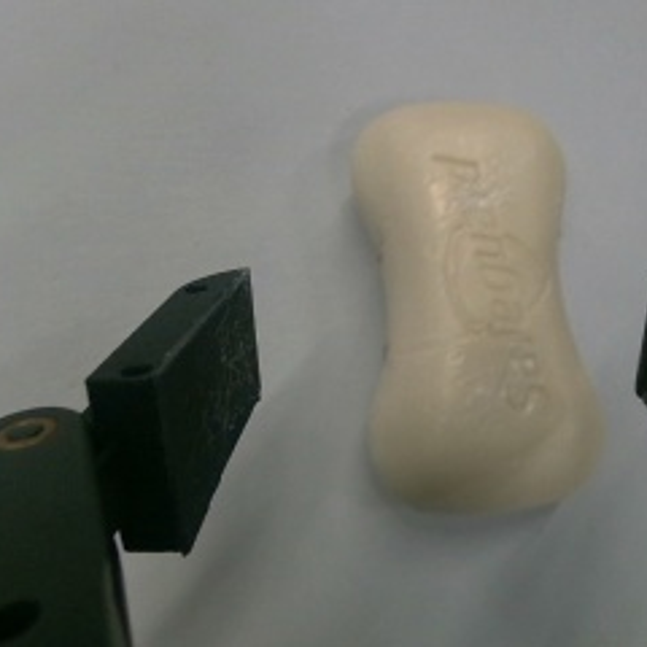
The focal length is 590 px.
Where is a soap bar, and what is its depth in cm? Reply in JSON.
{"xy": [486, 424], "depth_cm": 11.6}
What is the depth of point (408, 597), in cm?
13.5
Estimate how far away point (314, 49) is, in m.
0.161
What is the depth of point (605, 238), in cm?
16.4
